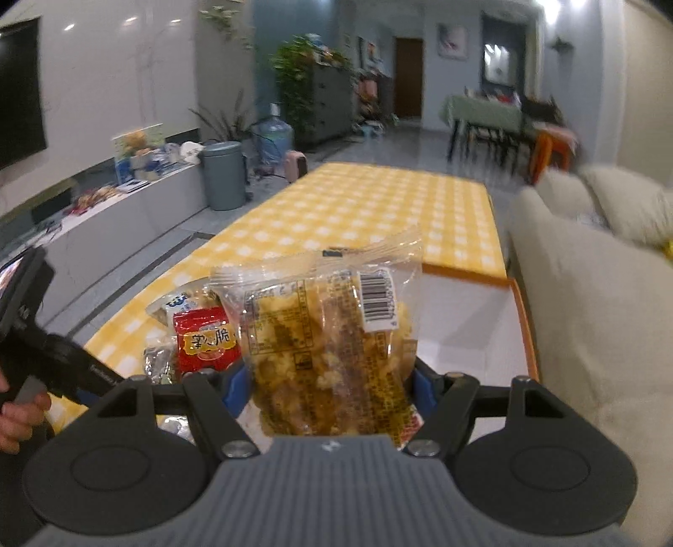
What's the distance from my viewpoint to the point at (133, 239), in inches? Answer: 56.2 in.
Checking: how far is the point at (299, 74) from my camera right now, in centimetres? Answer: 260.2 cm.
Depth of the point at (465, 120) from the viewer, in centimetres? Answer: 275.1 cm.
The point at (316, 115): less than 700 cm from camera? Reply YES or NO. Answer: YES.
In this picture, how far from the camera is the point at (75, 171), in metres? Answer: 1.178 m.
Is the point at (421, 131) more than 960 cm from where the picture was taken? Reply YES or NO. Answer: NO.
